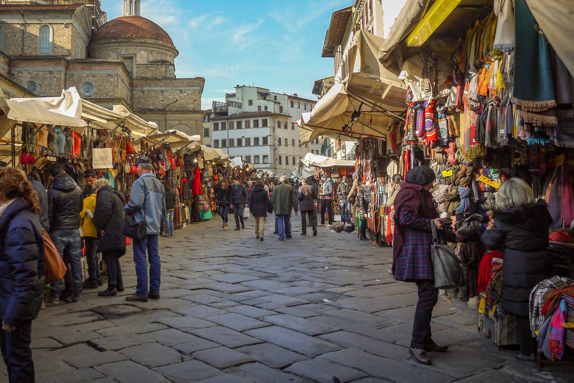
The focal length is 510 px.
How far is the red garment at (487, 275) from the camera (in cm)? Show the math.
Opposite edges: (499, 251), (477, 292)
True span ≈ 43.4 cm
Span in the image = sqrt((499 - 477)^2 + (292 - 251)^2) = 47 px
Depth = focal length * true span / span in the image = 510 * 43.4 / 47 = 470.9 cm
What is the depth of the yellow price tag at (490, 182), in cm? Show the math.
Opposite edges: (478, 177), (499, 186)
True span ≈ 24.3 cm
Span in the image = sqrt((499 - 478)^2 + (186 - 177)^2) = 23 px
Depth = focal length * true span / span in the image = 510 * 24.3 / 23 = 538.8 cm
